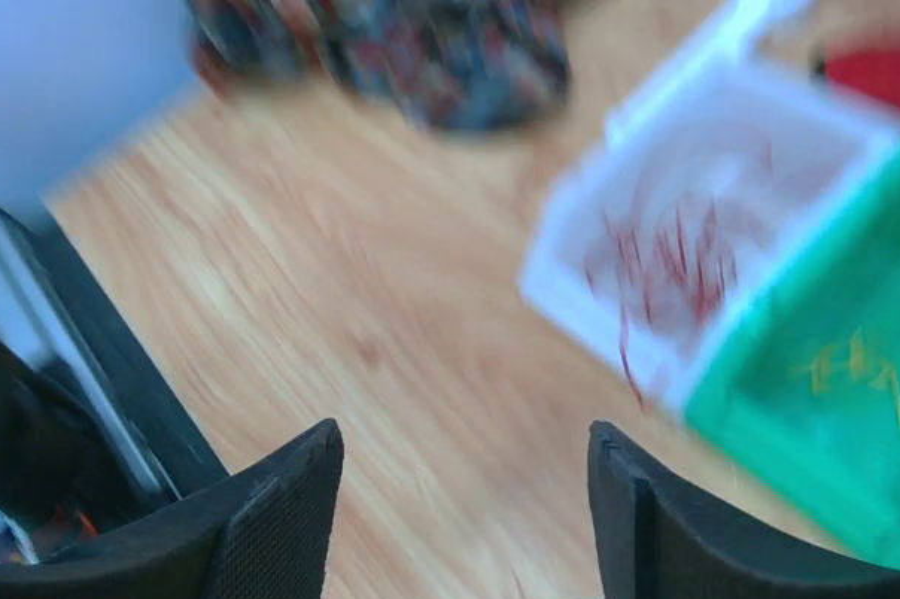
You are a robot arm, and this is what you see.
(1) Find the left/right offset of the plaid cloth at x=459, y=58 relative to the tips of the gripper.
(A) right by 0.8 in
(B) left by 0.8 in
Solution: (B)
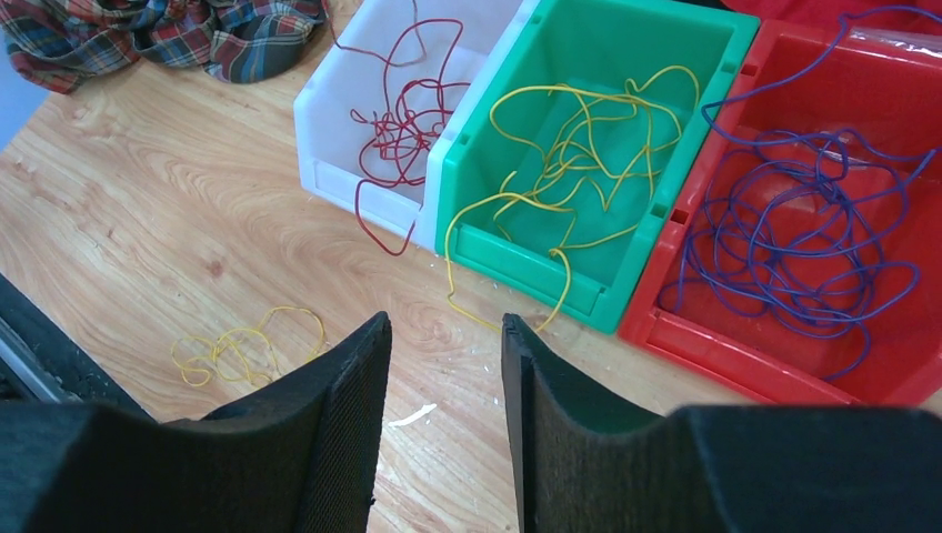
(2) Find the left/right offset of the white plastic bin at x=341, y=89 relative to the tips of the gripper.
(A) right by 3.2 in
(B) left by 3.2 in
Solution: (B)
